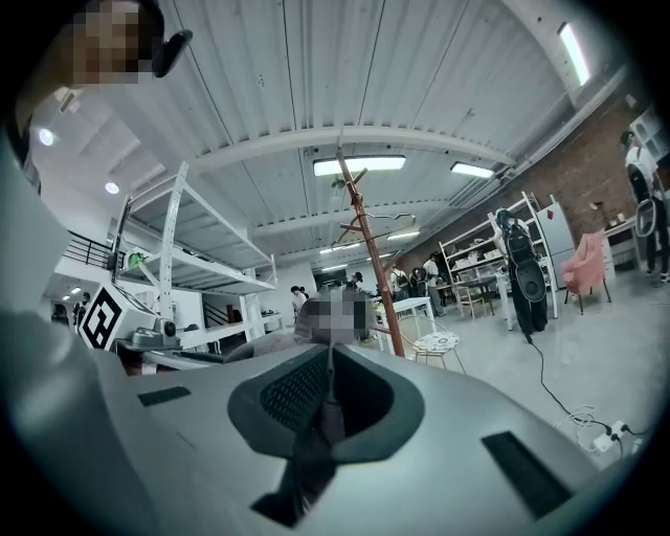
1. Based on this photo, what's the distance between the spot at (289, 183) and the coat rack at pixel (375, 254)?
Taking depth into account, the spot at (289, 183) and the coat rack at pixel (375, 254) are 2.30 m apart.
2. Could you estimate how far the coat rack at pixel (375, 254) is from the camera?
The coat rack at pixel (375, 254) is at a depth of 0.55 m.
3. I want to know how far the spot at (289, 183) is from the camera.
The distance from the camera to the spot at (289, 183) is 2.28 m.
4. For this image, determine the depth of the spot at (241, 131).
From where the picture was taken, the spot at (241, 131) is about 1.23 m away.
5. how far apart the spot at (342, 205) and the spot at (401, 185)
The Euclidean distance from the spot at (342, 205) to the spot at (401, 185) measures 1.29 m.
